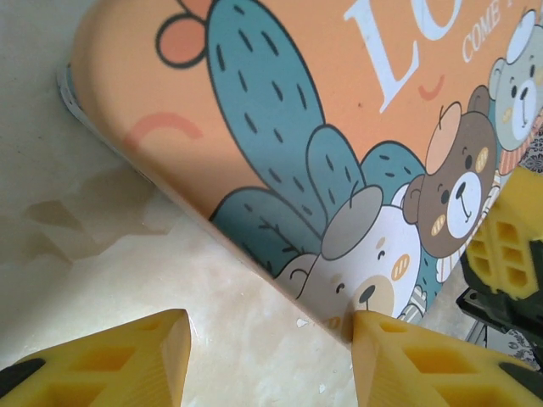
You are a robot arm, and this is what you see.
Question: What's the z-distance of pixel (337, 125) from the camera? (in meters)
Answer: Depth: 0.070 m.

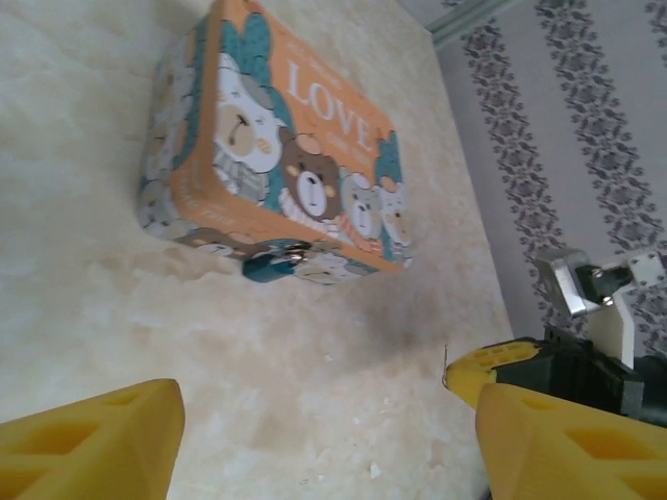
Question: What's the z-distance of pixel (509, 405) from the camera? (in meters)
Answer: Depth: 0.080 m.

